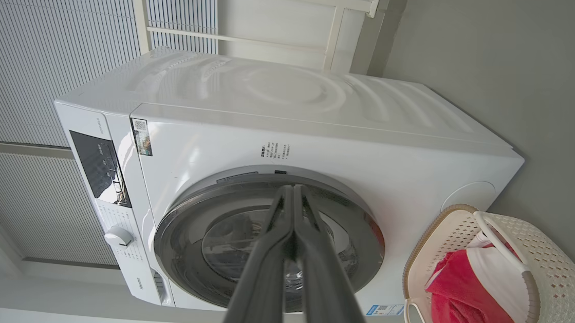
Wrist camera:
Tell me whether the surface at x=69, y=76 is closer to the camera than the surface at x=387, y=202. (Y/N) N
Tell me whether the surface at x=16, y=132 is closer to the camera than the door seen at x=188, y=245. (Y/N) N
Tell me whether the surface at x=250, y=32 is closer to the camera than the surface at x=357, y=269. (Y/N) N
How far away does the surface at x=13, y=72 sit from the point where this was shot? 48.7 inches
What distance separates the surface at x=13, y=72 from the surface at x=357, y=269? 74.5 inches
Measure how far the surface at x=266, y=41 and the door seen at x=188, y=245 are from each other. 39.4 inches
The surface at x=266, y=41 is how far from the camera? 46.5 inches
